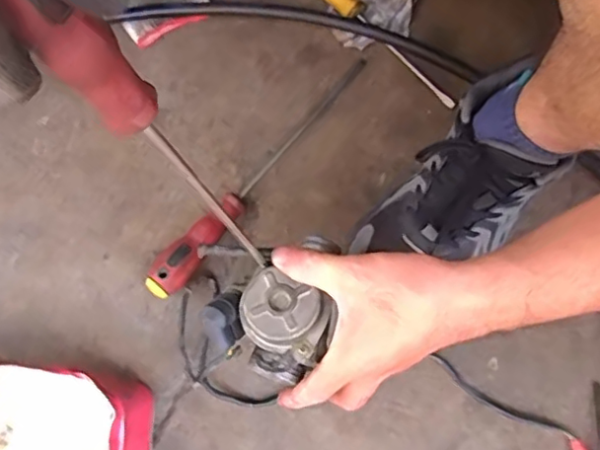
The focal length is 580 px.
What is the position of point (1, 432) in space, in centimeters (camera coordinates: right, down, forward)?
(-25.6, 17.7, 48.6)

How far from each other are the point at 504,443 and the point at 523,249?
0.239 m

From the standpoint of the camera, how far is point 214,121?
0.563m

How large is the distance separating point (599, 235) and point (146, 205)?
1.211 feet

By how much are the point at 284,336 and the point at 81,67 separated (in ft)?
0.794

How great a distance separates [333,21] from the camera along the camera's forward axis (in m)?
0.593

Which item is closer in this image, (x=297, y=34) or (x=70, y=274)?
(x=70, y=274)

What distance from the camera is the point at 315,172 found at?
0.562 meters

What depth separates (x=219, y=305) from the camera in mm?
403

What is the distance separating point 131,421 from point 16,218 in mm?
222

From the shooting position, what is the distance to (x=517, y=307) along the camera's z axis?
32.9 centimetres

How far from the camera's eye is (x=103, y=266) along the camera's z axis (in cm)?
51.8

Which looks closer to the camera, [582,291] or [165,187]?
[582,291]

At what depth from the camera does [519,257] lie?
33.5cm

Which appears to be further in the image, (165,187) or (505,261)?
(165,187)

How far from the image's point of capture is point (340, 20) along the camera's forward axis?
23.25 inches

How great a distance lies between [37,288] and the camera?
509mm

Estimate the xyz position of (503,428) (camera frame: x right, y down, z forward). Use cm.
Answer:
(16.9, 17.0, 50.7)

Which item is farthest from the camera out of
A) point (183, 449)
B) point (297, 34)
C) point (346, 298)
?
point (297, 34)

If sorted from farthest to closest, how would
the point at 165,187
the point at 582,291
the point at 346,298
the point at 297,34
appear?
the point at 297,34
the point at 165,187
the point at 346,298
the point at 582,291

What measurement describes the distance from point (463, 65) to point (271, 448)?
0.421 m

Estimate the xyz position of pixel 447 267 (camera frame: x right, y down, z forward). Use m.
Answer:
(0.085, 0.024, 0.347)

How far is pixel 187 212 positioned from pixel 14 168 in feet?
0.559
